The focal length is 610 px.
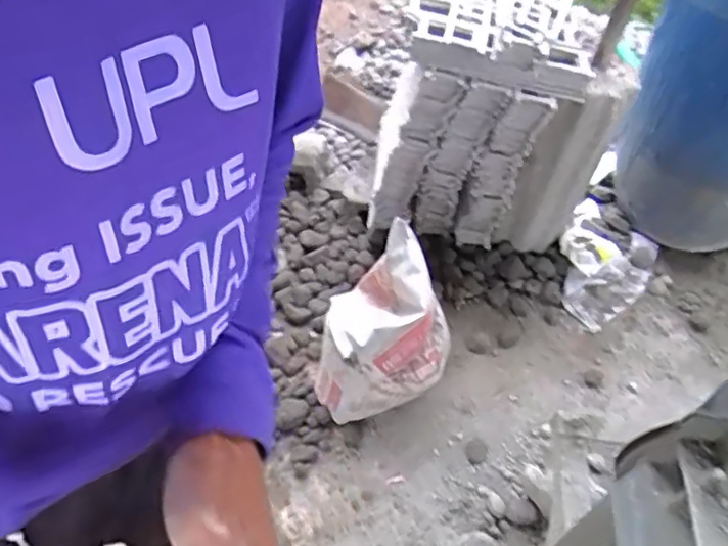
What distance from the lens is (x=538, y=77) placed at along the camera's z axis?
1.301 meters

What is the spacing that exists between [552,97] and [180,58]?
1.222m

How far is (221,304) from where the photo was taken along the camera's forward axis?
32.3 centimetres

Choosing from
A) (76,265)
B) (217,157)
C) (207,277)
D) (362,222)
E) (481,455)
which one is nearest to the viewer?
(76,265)

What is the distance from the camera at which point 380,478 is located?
4.543 feet

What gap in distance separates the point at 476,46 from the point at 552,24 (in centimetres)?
17.7

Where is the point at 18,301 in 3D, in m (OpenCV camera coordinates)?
(-0.136, 0.011, 0.243)

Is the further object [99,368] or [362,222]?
[362,222]

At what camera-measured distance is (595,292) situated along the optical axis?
1765 millimetres

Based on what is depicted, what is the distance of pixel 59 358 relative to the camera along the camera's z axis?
274 millimetres

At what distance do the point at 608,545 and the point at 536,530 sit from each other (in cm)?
15.1

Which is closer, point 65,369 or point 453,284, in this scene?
point 65,369

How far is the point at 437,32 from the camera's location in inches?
51.57

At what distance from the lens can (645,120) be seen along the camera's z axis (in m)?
1.762

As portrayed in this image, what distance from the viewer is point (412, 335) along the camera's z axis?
1.282 meters

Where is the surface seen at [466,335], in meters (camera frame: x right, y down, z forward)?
(0.278, 0.170, 1.660)

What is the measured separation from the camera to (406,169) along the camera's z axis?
1.531 meters

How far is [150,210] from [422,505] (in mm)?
1243

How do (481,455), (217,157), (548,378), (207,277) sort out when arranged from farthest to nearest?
(548,378), (481,455), (207,277), (217,157)

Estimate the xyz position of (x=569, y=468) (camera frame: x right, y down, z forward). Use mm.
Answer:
(382, 365, 1143)

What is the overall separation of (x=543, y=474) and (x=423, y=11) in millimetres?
1038

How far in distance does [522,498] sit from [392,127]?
922 millimetres

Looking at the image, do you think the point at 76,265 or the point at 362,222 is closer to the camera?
the point at 76,265
